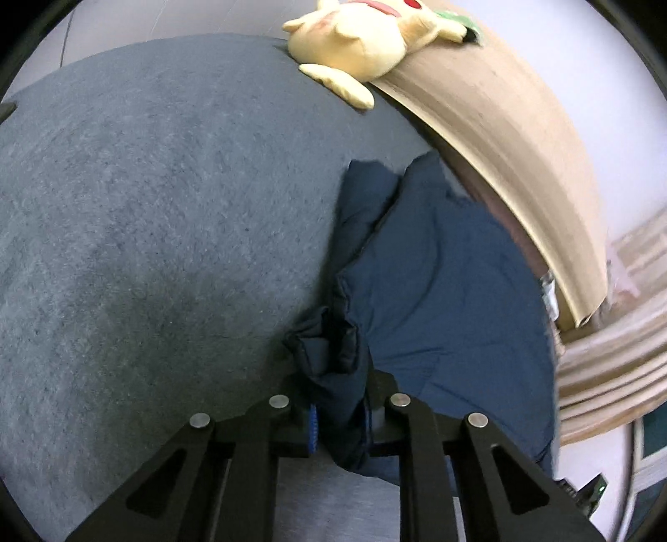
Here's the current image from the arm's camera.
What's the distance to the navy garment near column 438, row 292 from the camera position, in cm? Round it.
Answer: around 16 centimeters
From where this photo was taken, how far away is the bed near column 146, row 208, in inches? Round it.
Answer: around 4 inches
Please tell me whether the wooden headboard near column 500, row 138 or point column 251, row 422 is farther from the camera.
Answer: the wooden headboard near column 500, row 138
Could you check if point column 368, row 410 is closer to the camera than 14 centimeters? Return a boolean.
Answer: true
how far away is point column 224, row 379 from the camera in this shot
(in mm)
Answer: around 97 millimeters
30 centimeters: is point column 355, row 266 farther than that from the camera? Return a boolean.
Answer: false
